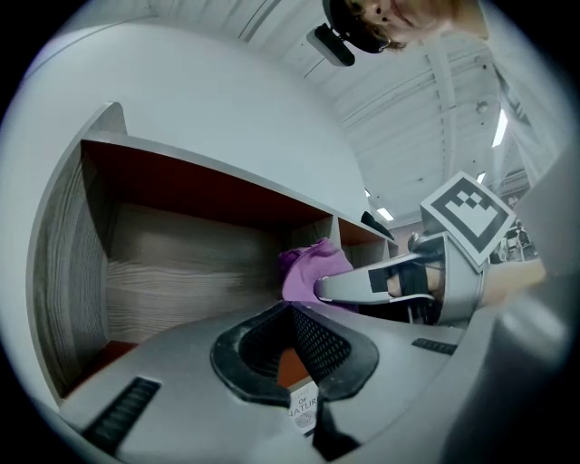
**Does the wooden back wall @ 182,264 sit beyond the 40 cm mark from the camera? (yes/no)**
No.

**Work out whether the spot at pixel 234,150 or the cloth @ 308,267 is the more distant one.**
spot at pixel 234,150

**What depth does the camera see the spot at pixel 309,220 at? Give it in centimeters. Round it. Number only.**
22

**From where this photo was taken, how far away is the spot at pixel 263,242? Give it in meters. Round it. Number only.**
0.27

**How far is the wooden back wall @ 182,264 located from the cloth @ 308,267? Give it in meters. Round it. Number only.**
0.18

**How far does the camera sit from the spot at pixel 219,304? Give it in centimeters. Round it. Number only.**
19

